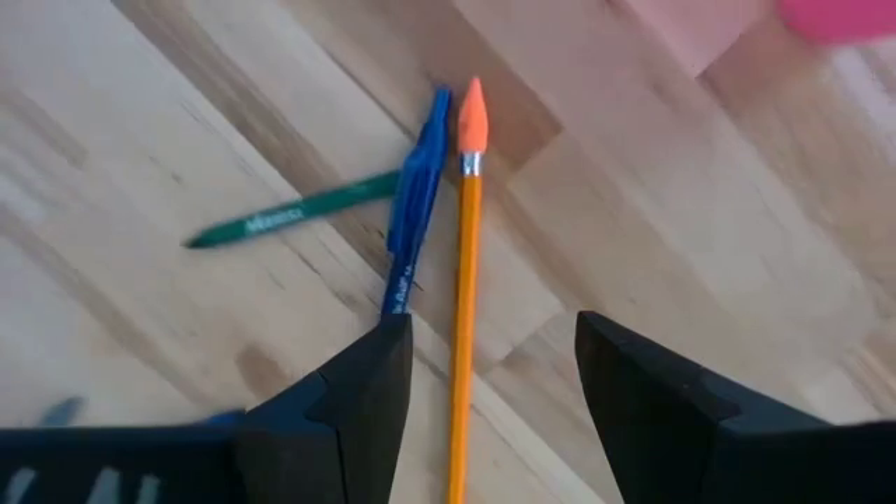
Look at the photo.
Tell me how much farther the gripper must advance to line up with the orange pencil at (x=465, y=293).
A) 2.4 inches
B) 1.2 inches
A)
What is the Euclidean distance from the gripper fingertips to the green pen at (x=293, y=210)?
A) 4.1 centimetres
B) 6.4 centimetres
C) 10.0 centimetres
C)
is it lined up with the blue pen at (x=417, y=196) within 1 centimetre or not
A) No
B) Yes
A)
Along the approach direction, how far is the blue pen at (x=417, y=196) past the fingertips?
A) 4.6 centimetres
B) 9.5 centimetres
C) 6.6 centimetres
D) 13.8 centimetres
C)
